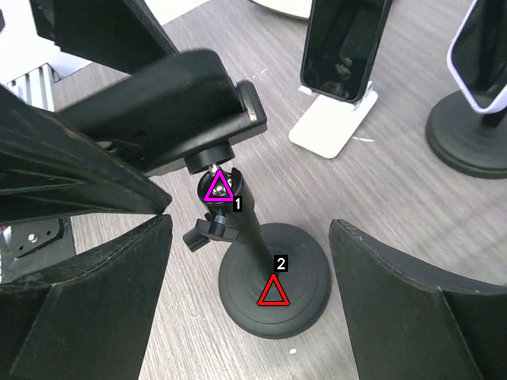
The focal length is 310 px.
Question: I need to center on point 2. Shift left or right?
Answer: Right

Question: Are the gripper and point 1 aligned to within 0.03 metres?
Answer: Yes

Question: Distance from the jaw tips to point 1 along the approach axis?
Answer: 0.028 metres

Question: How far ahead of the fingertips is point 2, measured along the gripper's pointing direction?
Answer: 0.033 metres

